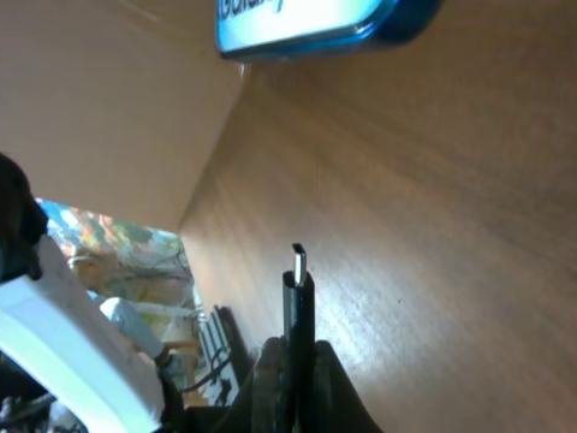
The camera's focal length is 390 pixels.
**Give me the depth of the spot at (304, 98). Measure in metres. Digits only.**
0.587

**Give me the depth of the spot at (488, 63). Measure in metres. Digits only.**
0.332

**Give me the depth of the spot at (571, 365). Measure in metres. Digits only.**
0.226

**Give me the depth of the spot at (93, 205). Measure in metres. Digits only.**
0.829

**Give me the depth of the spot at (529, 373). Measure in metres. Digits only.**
0.244

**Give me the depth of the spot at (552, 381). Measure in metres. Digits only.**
0.232

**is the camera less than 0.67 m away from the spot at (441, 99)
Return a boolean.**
True

